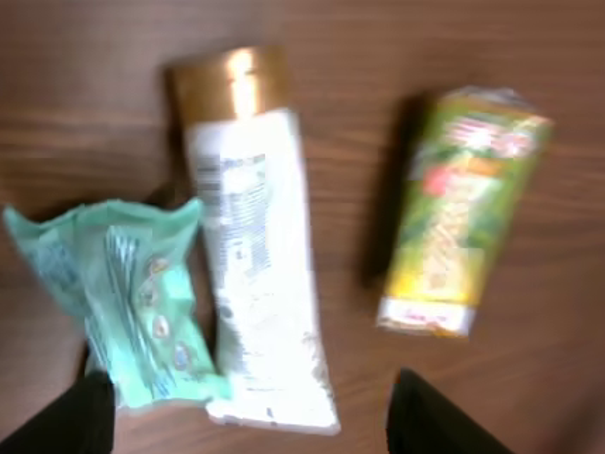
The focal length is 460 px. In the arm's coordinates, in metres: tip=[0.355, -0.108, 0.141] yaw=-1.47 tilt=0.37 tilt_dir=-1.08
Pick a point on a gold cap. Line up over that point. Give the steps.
Gold cap: at (234, 86)
Going straight down, the gripper lands at: (144, 213)
Error right in the picture: about 0.033 m
Error up in the picture: about 0.060 m
Picture right, in the arm's axes = (cos(yaw), sin(yaw)) = (cos(-1.47), sin(-1.47)) = (0.101, -0.995)
Picture up, in the arm's axes = (-sin(yaw), cos(yaw)) = (0.995, 0.101)
Move = error right * picture right + error up * picture up = 0.033 * (0.101, -0.995) + 0.060 * (0.995, 0.101) = (0.063, -0.027) m
New position = tip + move = (0.355, -0.108) + (0.063, -0.027) = (0.418, -0.135) m
Distance to move = sqrt(0.063^2 + (-0.027)^2) = 0.069 m
Lined up before moving (within 0.02 m)? 0.069 >= 0.02, so no
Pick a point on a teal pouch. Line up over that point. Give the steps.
Teal pouch: at (127, 301)
Going straight down, the gripper lands at: (144, 213)
Error right in the picture: about -0.015 m
Error up in the picture: about -0.019 m
Picture right, in the arm's axes = (cos(yaw), sin(yaw)) = (cos(-1.47), sin(-1.47)) = (0.101, -0.995)
Picture up, in the arm's axes = (-sin(yaw), cos(yaw)) = (0.995, 0.101)
Move = error right * picture right + error up * picture up = -0.015 * (0.101, -0.995) + (-0.019) * (0.995, 0.101) = (-0.020, 0.013) m
New position = tip + move = (0.355, -0.108) + (-0.020, 0.013) = (0.335, -0.095) m
Distance to move = sqrt((-0.020)^2 + 0.013^2) = 0.024 m
Lined up before moving (within 0.02 m)? 0.024 >= 0.02, so no
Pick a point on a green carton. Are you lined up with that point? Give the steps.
Green carton: at (456, 209)
Going straight down, the gripper lands at: (144, 213)
Error right in the picture: about 0.157 m
Error up in the picture: about 0.000 m
Picture right, in the arm's axes = (cos(yaw), sin(yaw)) = (cos(-1.47), sin(-1.47)) = (0.101, -0.995)
Picture up, in the arm's axes = (-sin(yaw), cos(yaw)) = (0.995, 0.101)
Move = error right * picture right + error up * picture up = 0.157 * (0.101, -0.995) + 0.000 * (0.995, 0.101) = (0.016, -0.156) m
New position = tip + move = (0.355, -0.108) + (0.016, -0.156) = (0.371, -0.264) m
Distance to move = sqrt(0.016^2 + (-0.156)^2) = 0.157 m
Lined up (within 0.02 m)? 0.157 >= 0.02, so no
